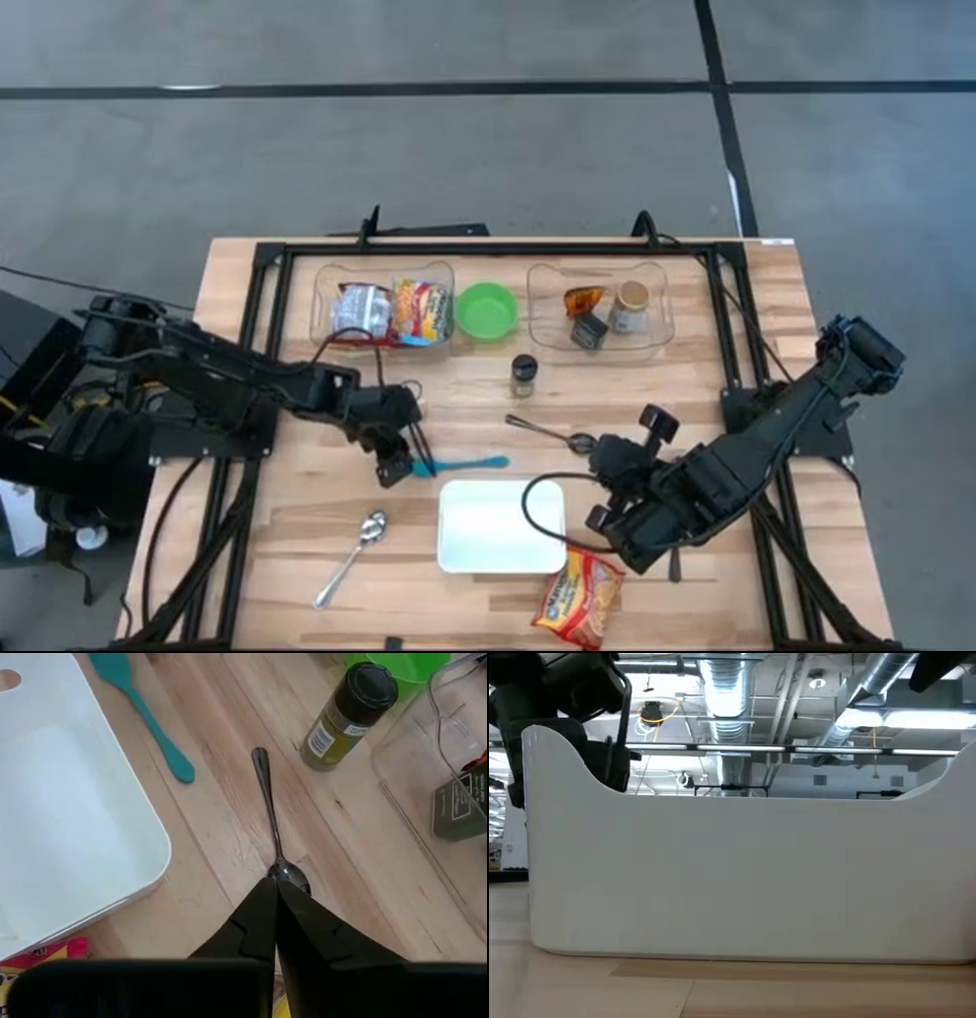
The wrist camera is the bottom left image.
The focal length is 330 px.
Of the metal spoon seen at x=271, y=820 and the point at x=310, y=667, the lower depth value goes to the metal spoon seen at x=271, y=820.
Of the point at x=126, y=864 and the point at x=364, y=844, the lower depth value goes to the point at x=126, y=864.
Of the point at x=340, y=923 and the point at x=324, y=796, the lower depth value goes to the point at x=340, y=923.
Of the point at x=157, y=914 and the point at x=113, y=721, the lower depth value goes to the point at x=157, y=914.
